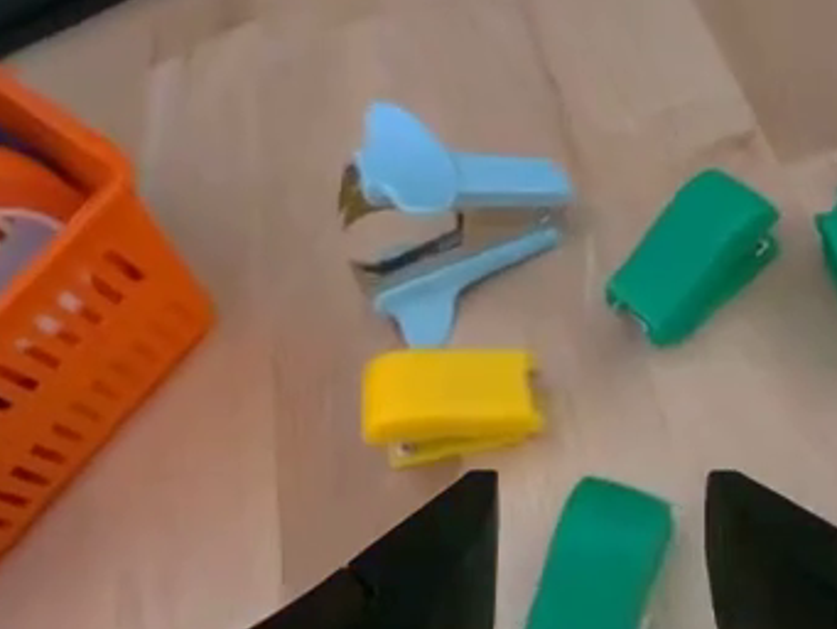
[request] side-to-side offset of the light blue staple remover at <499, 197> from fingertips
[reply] 1.6cm left to line up with the light blue staple remover at <499, 197>.
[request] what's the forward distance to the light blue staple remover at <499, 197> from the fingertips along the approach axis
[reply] It's 8.7cm.
